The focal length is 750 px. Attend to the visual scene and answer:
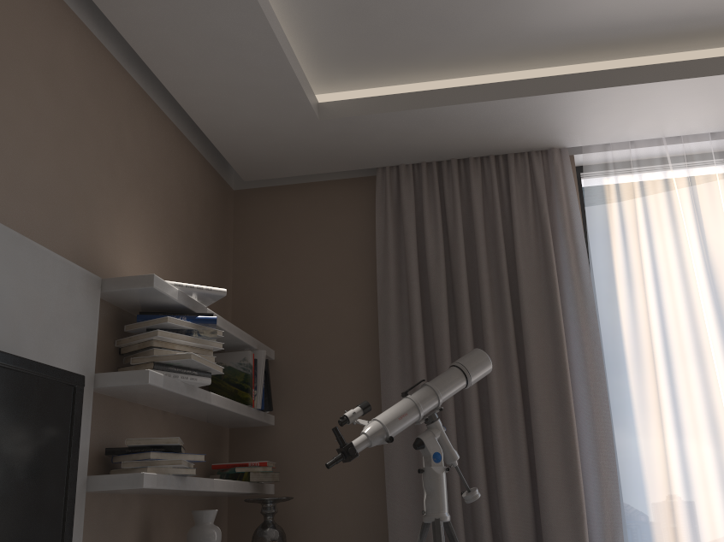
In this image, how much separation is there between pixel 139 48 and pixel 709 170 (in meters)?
2.66

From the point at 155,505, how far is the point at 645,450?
6.86 feet

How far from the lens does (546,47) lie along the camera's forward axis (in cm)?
325

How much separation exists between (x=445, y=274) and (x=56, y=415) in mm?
2038

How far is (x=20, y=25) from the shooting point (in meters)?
2.39

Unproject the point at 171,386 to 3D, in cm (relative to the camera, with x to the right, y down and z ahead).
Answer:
(-65, 40, 265)

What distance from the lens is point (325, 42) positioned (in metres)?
3.20

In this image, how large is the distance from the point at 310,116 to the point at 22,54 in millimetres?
1310

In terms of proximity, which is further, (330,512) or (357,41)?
(330,512)

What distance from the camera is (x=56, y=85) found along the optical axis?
2.56 meters

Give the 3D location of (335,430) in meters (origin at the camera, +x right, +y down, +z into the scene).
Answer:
(-0.09, 0.56, 2.67)

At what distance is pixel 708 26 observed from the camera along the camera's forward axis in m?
3.11

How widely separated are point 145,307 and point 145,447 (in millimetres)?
521

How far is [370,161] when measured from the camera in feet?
12.7

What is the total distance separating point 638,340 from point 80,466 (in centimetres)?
241

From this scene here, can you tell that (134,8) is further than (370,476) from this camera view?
No

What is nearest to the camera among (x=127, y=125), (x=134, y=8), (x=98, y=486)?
(x=98, y=486)

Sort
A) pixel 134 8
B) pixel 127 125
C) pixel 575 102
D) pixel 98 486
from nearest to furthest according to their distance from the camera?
pixel 98 486 → pixel 134 8 → pixel 127 125 → pixel 575 102

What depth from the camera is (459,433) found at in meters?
3.46

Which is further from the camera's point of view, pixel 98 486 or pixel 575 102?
pixel 575 102

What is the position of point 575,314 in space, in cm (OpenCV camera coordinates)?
(100, 20, 347)

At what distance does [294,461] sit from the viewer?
144 inches

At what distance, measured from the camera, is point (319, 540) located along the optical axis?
11.6ft
